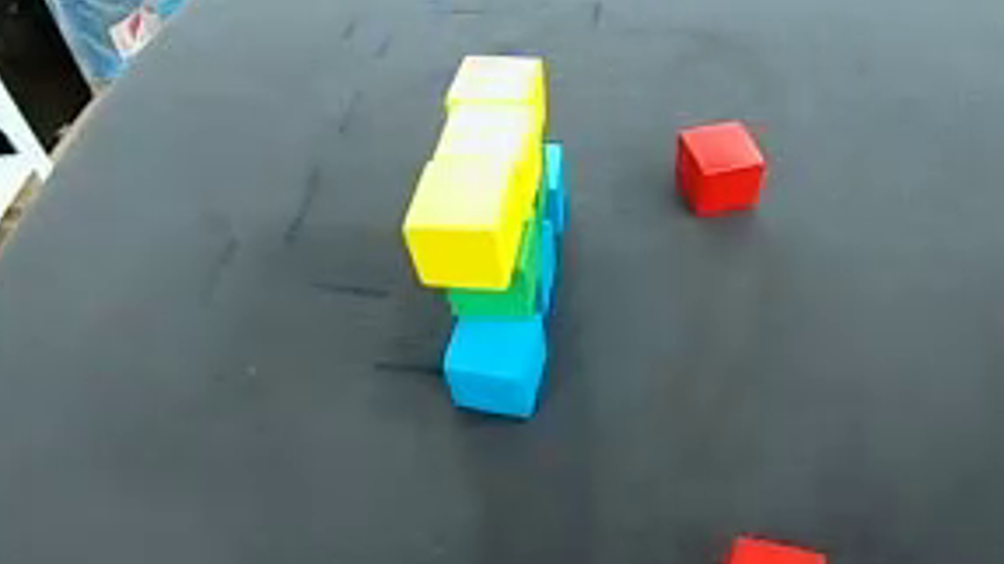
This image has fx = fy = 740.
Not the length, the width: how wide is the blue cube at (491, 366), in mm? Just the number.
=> 35
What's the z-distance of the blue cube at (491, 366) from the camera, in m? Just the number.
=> 0.263
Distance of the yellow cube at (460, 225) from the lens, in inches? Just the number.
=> 8.6
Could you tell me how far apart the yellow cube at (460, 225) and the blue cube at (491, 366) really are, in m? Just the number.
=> 0.061
